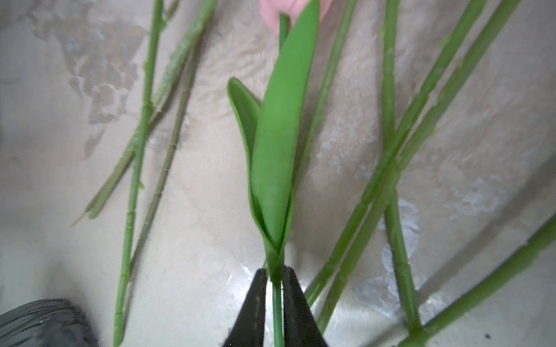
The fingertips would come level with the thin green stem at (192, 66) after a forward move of 0.088 metres.
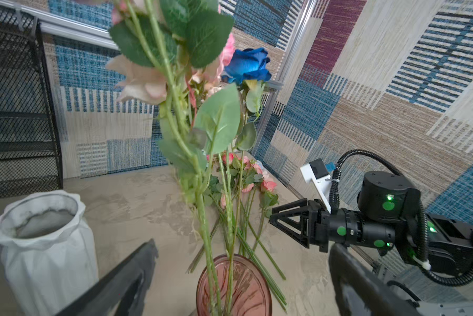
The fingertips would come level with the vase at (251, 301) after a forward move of 0.072 metres.
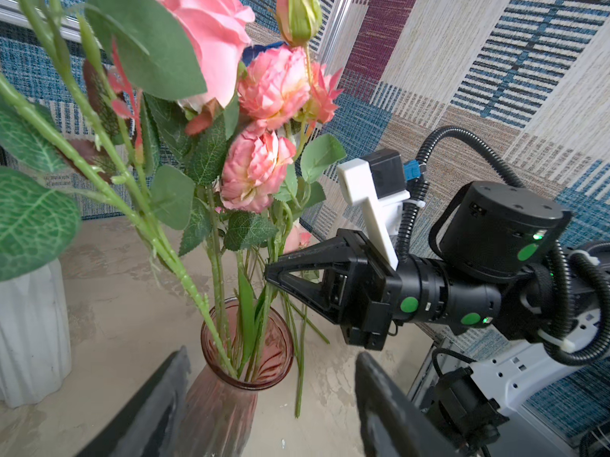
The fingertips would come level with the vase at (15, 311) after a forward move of 0.130 metres.
